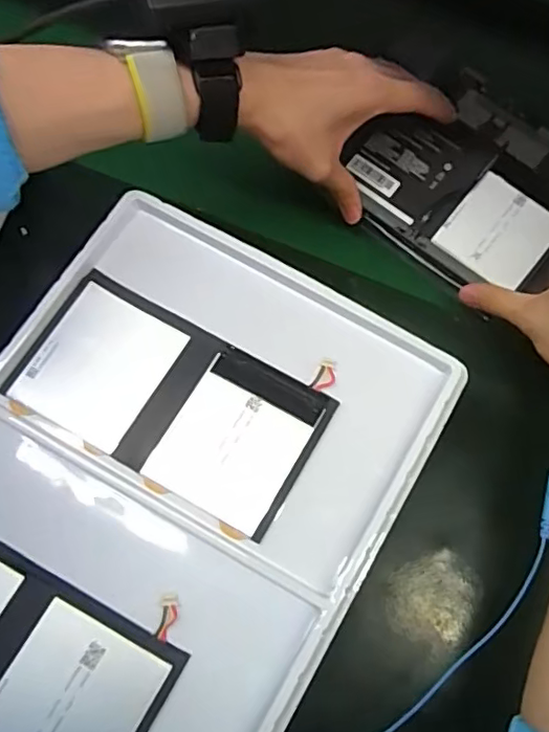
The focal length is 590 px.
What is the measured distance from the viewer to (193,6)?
0.330 meters

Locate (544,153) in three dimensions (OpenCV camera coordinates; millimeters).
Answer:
(215, -167, 456)

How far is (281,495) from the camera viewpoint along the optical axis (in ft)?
1.070

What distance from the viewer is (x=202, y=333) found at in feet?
1.184

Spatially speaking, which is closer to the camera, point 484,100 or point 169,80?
point 169,80

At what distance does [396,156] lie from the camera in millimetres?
463

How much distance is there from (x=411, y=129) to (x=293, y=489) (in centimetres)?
30.0

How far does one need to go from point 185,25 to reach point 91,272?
14.7 cm

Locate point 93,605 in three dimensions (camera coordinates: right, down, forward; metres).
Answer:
(-0.094, 0.128, 0.314)

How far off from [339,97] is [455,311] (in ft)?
0.545

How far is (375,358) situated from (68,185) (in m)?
0.294

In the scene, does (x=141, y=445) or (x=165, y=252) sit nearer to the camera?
(x=141, y=445)

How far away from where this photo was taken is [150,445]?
1.118 feet

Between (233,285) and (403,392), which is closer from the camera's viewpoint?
(403,392)

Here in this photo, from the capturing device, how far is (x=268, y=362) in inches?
13.88

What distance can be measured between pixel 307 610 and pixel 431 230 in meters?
0.290

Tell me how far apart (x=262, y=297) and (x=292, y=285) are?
21 millimetres

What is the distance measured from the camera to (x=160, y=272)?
380 millimetres

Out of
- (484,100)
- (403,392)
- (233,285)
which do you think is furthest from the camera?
(484,100)

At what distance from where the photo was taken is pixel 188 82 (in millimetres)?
355

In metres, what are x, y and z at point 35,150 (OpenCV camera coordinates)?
(-0.127, -0.116, 0.345)

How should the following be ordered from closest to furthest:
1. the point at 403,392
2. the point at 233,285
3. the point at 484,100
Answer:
1. the point at 403,392
2. the point at 233,285
3. the point at 484,100

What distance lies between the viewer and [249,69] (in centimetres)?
37.1
